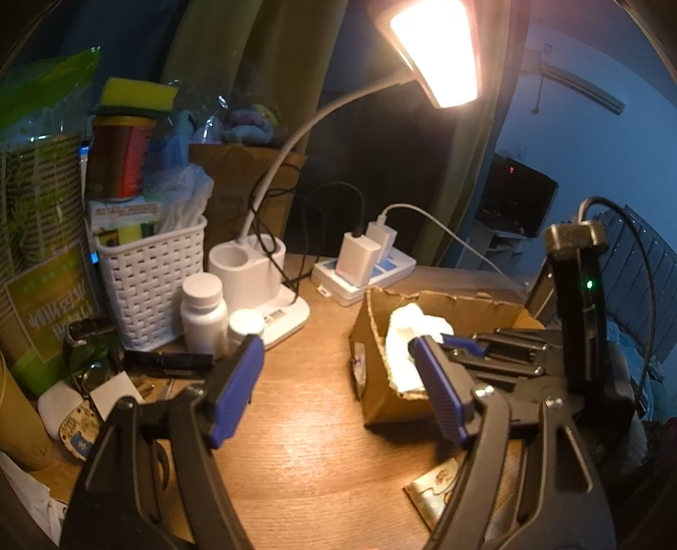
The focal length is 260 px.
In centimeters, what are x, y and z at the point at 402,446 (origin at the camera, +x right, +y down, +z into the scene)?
(5.7, 15.0, 18.5)

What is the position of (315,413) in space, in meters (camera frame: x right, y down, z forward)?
(-0.018, 0.119, 0.198)

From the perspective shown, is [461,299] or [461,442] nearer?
[461,442]

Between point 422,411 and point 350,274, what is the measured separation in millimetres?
194

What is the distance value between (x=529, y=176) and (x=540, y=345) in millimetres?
1817

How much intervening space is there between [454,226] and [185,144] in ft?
3.305

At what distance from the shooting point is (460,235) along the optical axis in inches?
41.19

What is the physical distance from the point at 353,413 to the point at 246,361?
0.151 metres

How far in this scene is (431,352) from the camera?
3.95 inches

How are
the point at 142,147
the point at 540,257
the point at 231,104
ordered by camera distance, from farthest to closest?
the point at 540,257
the point at 231,104
the point at 142,147

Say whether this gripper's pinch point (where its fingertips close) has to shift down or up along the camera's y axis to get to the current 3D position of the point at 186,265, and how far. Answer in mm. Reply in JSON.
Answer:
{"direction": "up", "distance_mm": 42}

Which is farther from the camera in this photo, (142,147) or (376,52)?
(376,52)

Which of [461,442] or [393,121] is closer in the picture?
[461,442]

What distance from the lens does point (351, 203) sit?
2.600 feet

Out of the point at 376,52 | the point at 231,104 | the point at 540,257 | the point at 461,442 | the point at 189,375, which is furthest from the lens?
the point at 540,257

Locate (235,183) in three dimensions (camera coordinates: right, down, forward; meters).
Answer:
(-0.117, -0.104, 0.270)

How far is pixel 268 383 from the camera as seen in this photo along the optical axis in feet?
0.695

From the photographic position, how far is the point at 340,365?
0.252 meters

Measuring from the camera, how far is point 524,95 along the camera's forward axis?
1.283 meters

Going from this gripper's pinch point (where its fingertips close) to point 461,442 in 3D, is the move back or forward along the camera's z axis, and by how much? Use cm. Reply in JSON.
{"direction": "back", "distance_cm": 7.0}

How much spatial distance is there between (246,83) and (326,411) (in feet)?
1.331

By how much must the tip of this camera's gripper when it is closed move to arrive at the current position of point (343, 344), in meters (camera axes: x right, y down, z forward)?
(0.008, 0.042, 0.148)

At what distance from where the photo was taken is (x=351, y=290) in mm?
324

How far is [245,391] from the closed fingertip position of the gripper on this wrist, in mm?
55

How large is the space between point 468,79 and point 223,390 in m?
0.229

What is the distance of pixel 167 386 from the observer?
0.171 m

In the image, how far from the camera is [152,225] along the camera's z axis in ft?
0.537
